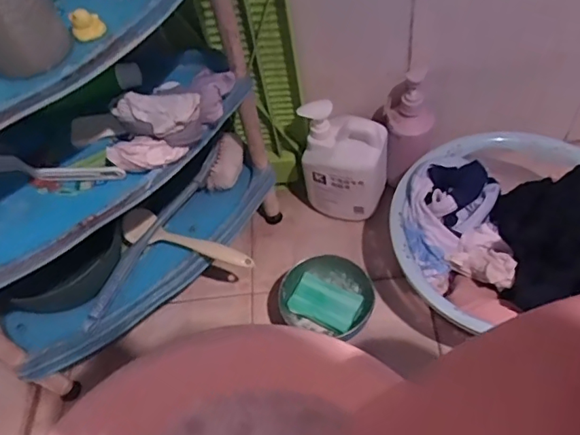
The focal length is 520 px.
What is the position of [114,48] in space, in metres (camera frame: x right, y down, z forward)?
(-0.172, -0.167, 0.529)

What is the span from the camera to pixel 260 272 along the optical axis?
37.65 inches

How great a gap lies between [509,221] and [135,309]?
0.591 meters

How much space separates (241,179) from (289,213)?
0.587 feet

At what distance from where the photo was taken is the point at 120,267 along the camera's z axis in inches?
31.73

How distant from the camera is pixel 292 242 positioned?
3.250 feet

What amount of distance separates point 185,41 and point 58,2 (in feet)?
0.711

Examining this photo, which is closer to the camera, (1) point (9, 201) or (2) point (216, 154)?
(1) point (9, 201)

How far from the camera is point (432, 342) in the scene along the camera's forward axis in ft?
2.703

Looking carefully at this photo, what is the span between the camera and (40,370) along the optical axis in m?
0.752

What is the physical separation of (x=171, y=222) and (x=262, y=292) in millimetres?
208

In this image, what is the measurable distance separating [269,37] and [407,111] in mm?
255

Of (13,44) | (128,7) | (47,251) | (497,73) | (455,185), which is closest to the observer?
(13,44)

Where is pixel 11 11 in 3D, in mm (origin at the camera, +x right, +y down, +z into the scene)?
(-232, -172, 455)

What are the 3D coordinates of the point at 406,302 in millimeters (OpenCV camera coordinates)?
(197, 143, 869)

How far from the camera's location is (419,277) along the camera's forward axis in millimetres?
775

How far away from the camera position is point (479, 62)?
121.1cm

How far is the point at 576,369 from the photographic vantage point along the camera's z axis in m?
0.269

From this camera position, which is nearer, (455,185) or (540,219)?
(540,219)

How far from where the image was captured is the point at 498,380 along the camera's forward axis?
290 mm

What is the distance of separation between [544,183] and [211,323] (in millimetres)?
597

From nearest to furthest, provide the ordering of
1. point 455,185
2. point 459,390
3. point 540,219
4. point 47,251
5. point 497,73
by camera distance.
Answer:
point 459,390, point 47,251, point 540,219, point 455,185, point 497,73

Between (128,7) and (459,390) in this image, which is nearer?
(459,390)
